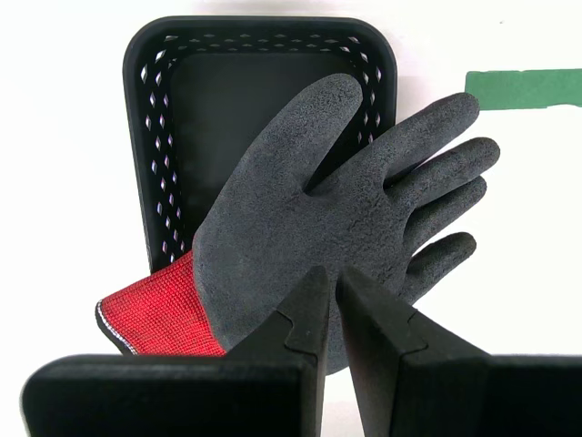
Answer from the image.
depth of the spot at pixel (x=56, y=131) = 22.5 cm
the spot at pixel (x=17, y=183) camera distance = 23.1 cm
Distance (the spot at pixel (x=560, y=198), the spot at pixel (x=17, y=183)) = 38.1 cm
camera depth of the spot at pixel (x=65, y=354) = 26.6 cm
